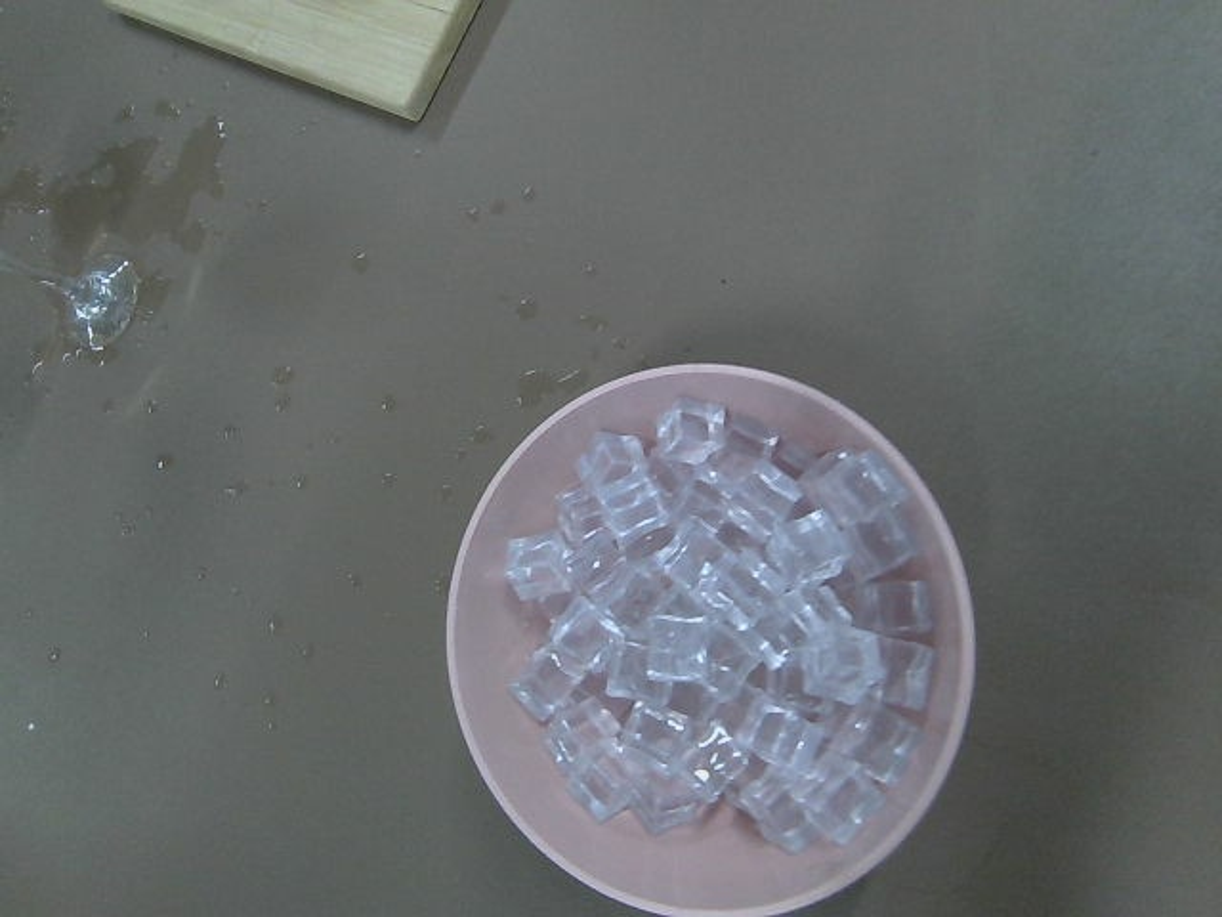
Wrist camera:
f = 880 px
What does the ice near (694,425) measure across? In metres, please. Answer: ~0.028 m
